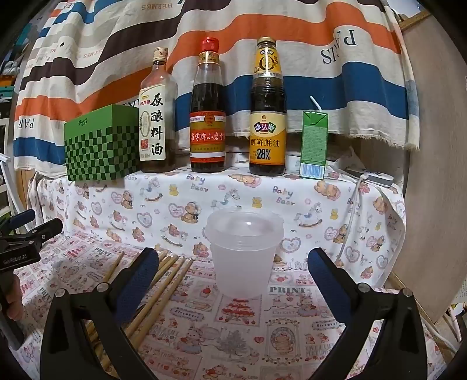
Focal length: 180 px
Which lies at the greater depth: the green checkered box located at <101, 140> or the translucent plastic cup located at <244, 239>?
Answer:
the green checkered box
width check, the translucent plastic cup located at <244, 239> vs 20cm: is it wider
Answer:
no
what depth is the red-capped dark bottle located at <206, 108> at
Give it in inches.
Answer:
10.3in
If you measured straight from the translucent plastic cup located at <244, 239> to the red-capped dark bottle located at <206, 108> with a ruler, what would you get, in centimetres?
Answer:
21.0cm
